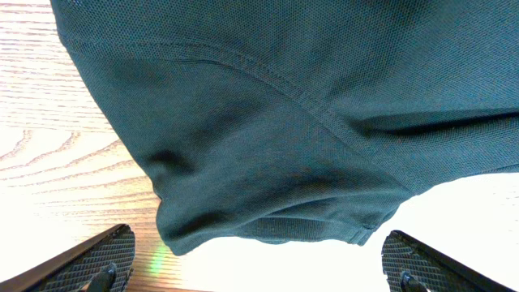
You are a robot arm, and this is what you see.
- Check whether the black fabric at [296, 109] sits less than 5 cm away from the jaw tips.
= No
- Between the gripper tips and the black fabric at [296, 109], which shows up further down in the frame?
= The gripper tips
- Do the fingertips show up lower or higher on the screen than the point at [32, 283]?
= Higher
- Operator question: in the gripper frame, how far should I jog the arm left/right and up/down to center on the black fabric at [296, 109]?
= 1.9 cm to the right, 2.9 cm up
